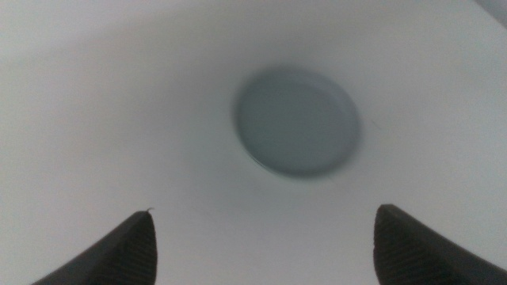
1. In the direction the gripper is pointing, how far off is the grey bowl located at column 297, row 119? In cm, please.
40.4 cm
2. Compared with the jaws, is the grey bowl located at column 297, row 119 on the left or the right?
Right
